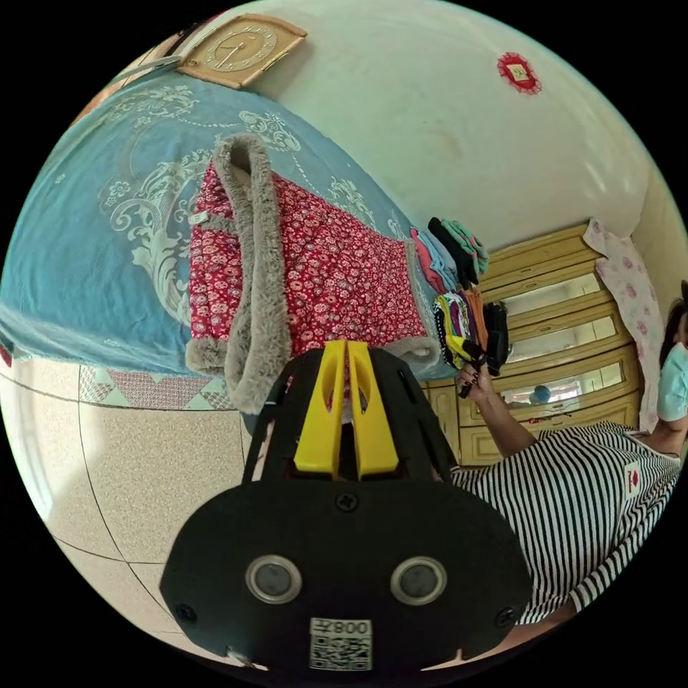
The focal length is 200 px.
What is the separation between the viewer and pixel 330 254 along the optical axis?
31.6 centimetres

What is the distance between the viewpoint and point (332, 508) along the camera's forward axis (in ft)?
0.15

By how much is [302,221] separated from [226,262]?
0.13 metres

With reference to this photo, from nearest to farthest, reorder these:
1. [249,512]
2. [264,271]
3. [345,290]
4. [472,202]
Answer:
[249,512]
[264,271]
[345,290]
[472,202]

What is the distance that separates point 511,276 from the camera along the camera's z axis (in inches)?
58.15

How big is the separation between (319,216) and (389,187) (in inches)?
43.62

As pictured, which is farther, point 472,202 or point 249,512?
point 472,202

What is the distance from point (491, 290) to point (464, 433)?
4.623 feet

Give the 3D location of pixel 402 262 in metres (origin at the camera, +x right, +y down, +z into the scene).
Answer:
(0.173, -0.273, 0.579)

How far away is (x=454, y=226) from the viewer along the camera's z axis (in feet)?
3.23

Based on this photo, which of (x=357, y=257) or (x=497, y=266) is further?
(x=497, y=266)

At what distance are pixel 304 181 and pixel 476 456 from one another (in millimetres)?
2319

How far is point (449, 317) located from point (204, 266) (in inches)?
44.18

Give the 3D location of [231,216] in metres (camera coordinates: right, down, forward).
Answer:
(-0.169, -0.199, 0.230)

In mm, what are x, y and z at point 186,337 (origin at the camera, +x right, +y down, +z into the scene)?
(-226, -18, 232)

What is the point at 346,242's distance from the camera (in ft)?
1.17

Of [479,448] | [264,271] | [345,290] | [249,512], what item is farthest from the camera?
[479,448]

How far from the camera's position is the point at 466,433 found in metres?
1.65

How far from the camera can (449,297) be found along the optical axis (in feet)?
3.50

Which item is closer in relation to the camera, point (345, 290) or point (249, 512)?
point (249, 512)

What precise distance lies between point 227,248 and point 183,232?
4.07 inches

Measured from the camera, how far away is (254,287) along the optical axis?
209 mm

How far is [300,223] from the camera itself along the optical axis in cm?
27.0
